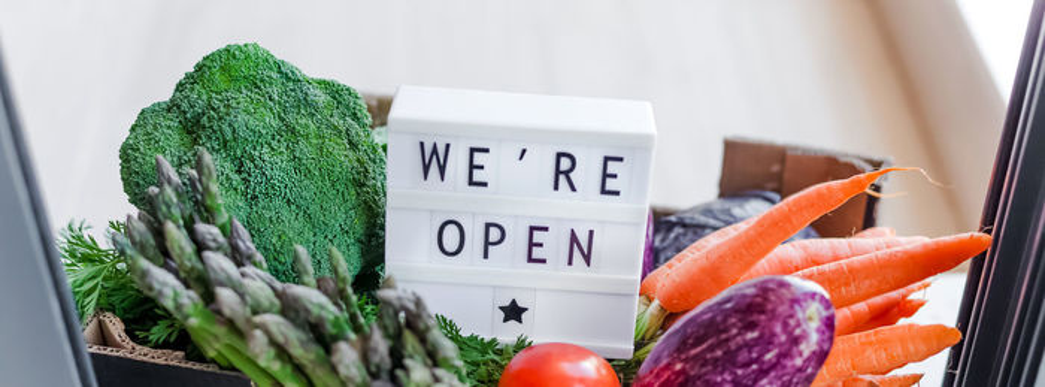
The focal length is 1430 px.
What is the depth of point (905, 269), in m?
0.881
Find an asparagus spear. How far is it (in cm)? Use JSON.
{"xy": [211, 192], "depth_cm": 77.0}
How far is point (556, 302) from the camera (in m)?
0.846
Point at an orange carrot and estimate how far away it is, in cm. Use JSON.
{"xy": [753, 242], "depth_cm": 87.8}
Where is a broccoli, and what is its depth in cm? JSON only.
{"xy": [272, 157], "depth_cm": 84.0}
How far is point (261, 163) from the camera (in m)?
0.836
